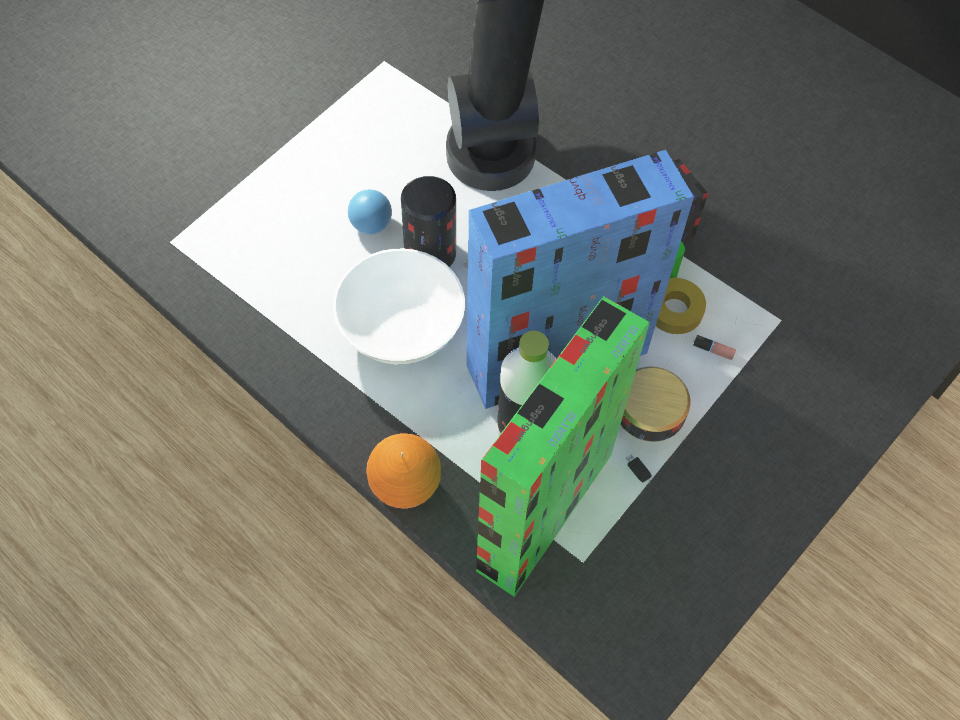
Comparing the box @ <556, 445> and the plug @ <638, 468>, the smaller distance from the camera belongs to the box.
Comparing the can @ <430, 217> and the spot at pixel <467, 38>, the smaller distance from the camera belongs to the can @ <430, 217>.
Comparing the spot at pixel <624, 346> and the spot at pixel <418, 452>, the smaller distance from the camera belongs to the spot at pixel <624, 346>.
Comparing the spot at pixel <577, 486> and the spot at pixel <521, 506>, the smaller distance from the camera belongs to the spot at pixel <521, 506>.
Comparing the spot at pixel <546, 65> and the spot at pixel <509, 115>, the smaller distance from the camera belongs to the spot at pixel <509, 115>.
